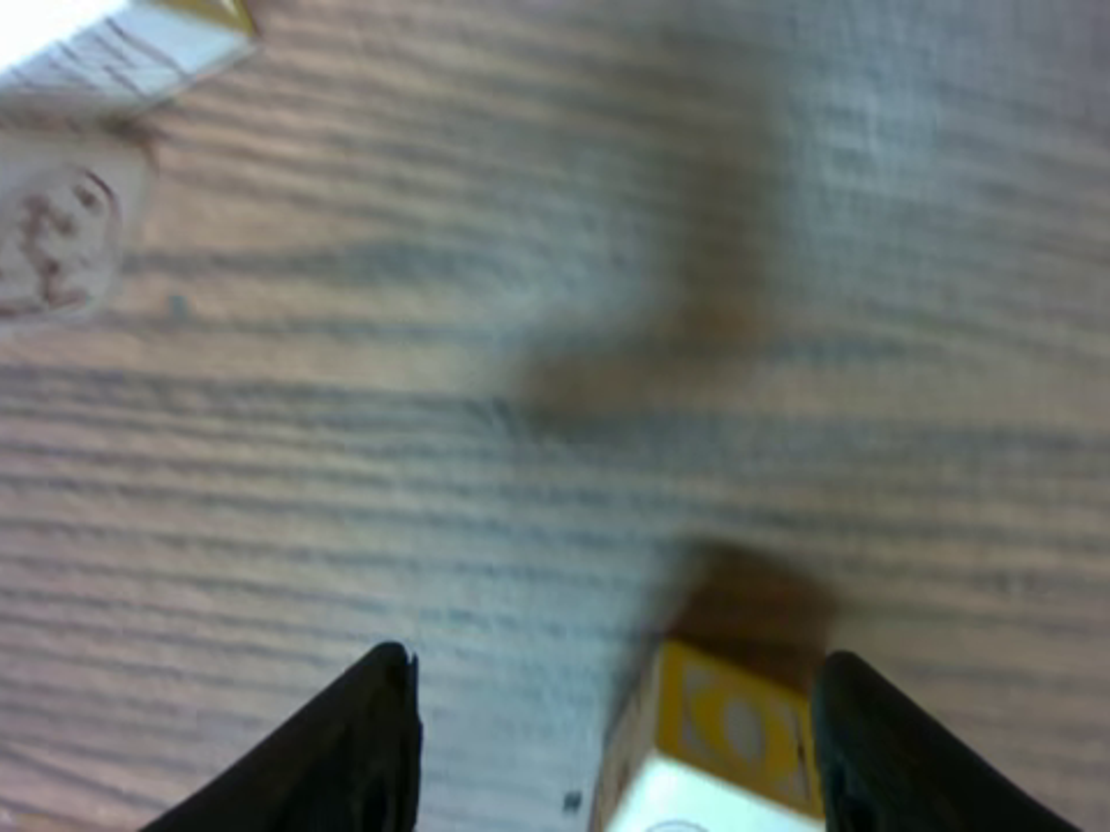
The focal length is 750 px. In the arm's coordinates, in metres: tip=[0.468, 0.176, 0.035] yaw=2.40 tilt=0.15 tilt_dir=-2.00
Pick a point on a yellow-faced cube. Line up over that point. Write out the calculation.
Yellow-faced cube: at (711, 752)
Going straight down, the gripper lands at: (644, 548)
Error right in the picture ≈ 0.012 m
Error up in the picture ≈ -0.022 m
Picture right, in the arm's axes = (cos(yaw), sin(yaw)) = (cos(2.40), sin(2.40)) = (-0.737, 0.675)
Picture up, in the arm's axes = (-sin(yaw), cos(yaw)) = (-0.675, -0.737)
Move = error right × picture right + error up × picture up = 0.012 × (-0.737, 0.675) + (-0.022) × (-0.675, -0.737) = (0.006, 0.024) m
Target = tip + move = (0.468, 0.176) + (0.006, 0.024) = (0.474, 0.200) m
Distance to move = √(0.006² + 0.024²) = 0.025 m
Lined up before the move (within 0.02 m)? 0.025 ≥ 0.02, so no
